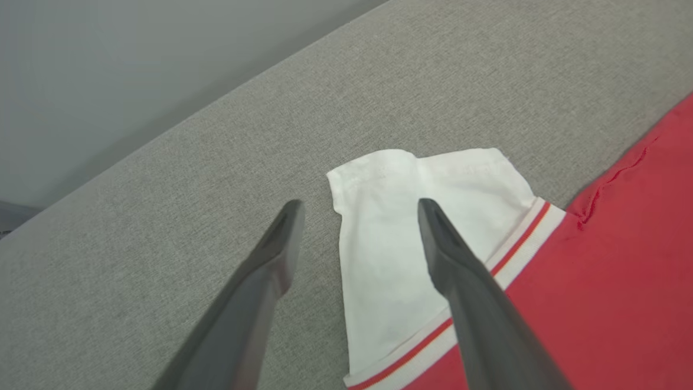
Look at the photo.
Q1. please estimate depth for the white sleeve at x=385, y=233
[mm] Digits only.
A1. 178

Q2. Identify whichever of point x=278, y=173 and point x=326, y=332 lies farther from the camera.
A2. point x=278, y=173

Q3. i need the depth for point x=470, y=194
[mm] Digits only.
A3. 183

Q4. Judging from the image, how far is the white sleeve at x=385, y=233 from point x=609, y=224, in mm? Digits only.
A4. 144

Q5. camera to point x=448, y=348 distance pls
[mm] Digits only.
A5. 163

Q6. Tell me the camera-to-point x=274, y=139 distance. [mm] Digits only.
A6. 214

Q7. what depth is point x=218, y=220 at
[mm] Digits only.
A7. 195

